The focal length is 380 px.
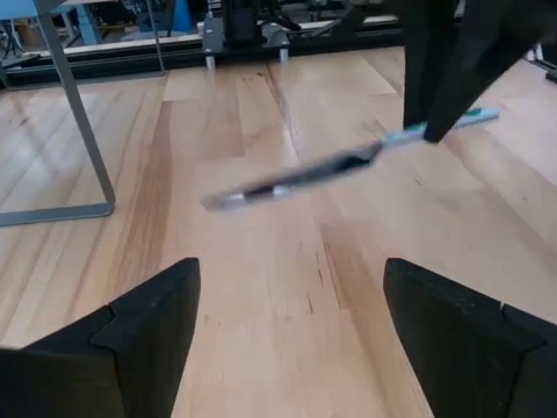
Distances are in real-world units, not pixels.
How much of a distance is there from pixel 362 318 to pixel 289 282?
0.157ft

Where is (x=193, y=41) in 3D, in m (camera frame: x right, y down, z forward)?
(-0.135, -0.264, 0.585)

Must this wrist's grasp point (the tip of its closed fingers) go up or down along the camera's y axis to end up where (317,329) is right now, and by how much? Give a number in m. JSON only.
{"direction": "down", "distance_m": 0.045}

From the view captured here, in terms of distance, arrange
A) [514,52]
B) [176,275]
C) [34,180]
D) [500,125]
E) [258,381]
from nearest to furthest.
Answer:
[176,275] < [258,381] < [514,52] < [34,180] < [500,125]

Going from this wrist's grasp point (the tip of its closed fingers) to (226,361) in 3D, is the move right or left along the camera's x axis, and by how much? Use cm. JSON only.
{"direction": "left", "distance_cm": 3.2}

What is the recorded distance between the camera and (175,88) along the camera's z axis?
48.5 cm

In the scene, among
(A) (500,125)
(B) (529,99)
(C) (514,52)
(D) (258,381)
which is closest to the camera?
(D) (258,381)

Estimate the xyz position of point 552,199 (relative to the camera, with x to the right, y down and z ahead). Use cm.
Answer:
(20.1, -0.7, 28.4)

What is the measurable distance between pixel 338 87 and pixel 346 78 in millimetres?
32

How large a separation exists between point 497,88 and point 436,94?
0.274m

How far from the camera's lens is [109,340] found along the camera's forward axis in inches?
2.34

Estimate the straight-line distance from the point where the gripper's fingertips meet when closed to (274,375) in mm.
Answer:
98

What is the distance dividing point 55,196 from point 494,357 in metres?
0.336

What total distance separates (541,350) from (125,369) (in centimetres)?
6.6

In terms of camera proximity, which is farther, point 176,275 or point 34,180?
point 34,180

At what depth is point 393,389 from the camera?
0.584 feet

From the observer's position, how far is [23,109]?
0.459 m

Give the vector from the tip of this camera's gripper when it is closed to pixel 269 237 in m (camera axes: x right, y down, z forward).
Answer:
(-0.011, 0.000, 0.152)

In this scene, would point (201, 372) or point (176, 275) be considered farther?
point (201, 372)

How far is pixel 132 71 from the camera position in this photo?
536 millimetres

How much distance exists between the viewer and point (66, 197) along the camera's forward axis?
30.8cm

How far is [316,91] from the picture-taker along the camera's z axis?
1.506ft

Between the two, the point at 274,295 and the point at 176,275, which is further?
the point at 274,295

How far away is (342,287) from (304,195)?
93 mm

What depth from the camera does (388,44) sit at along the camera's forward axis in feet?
1.882

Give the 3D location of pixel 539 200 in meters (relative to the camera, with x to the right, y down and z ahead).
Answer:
(0.191, -0.006, 0.283)

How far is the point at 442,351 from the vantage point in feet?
0.264
